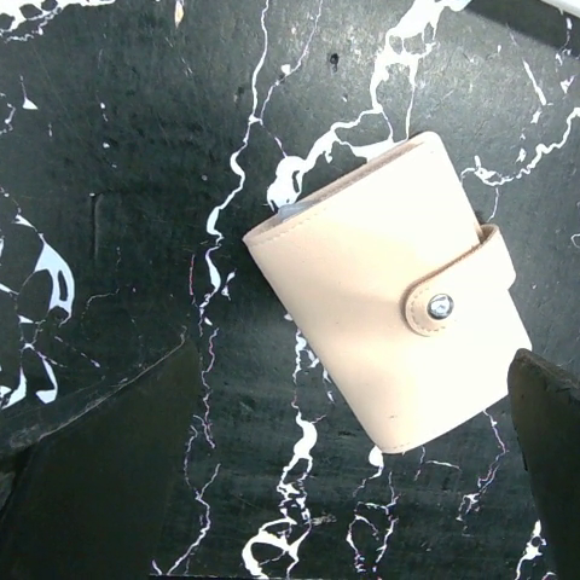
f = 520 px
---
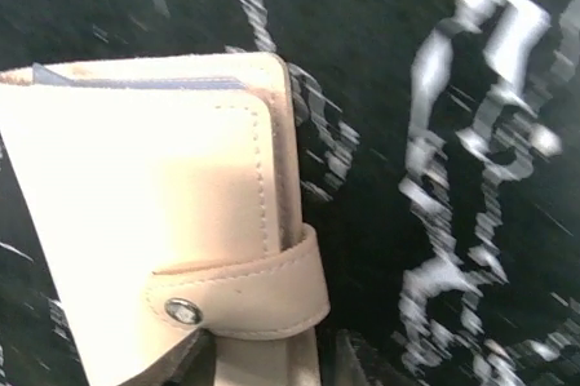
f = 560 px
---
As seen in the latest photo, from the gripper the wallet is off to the left.
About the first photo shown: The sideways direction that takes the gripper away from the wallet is left.
